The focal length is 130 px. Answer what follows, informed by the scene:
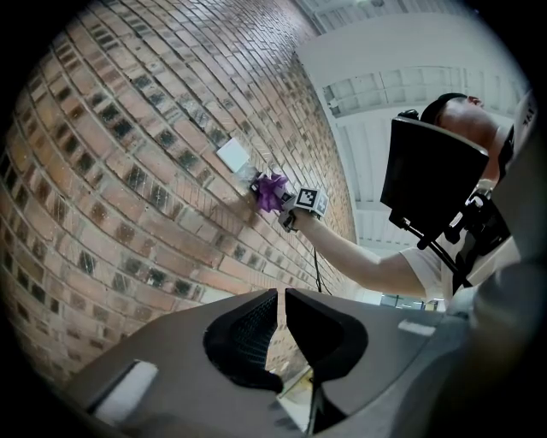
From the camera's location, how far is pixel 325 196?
36.9 cm

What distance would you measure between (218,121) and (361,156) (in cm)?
177.7

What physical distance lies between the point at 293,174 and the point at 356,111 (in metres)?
1.195

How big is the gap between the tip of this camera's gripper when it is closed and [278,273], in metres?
0.539

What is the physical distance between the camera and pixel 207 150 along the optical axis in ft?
1.088

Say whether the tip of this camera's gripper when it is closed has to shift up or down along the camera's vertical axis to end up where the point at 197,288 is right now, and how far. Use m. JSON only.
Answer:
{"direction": "down", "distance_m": 0.161}

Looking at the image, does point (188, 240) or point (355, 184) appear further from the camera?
point (355, 184)

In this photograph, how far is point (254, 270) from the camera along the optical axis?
1.629ft

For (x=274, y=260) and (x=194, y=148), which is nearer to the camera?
(x=194, y=148)

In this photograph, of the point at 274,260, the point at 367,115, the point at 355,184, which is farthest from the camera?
the point at 355,184

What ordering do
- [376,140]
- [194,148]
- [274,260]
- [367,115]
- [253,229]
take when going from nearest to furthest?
[194,148], [253,229], [274,260], [367,115], [376,140]

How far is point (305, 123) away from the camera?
2.291ft

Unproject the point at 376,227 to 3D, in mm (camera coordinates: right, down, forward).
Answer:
(2043, 165, 2214)

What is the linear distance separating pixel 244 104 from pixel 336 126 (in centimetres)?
120.8

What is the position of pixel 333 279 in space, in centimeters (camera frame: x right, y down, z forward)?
(67.8, 70.0, 134.2)

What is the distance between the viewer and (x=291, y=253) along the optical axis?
67.0 centimetres

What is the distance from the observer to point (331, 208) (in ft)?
3.500

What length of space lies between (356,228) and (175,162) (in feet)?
8.301

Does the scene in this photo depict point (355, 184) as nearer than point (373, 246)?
Yes

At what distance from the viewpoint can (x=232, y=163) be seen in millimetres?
392

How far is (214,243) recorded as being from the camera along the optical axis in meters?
0.373

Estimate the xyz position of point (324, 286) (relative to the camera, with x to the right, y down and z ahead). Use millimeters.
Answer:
(483, 661, 1141)

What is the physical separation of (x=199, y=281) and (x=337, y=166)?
135.4 centimetres

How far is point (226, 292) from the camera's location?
0.407 meters

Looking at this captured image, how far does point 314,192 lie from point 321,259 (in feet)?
2.694

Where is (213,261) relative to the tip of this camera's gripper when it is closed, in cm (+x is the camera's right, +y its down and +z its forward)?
(-20.3, 8.0, 26.3)

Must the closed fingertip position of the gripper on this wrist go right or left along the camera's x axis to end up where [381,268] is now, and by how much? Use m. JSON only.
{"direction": "right", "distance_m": 0.259}
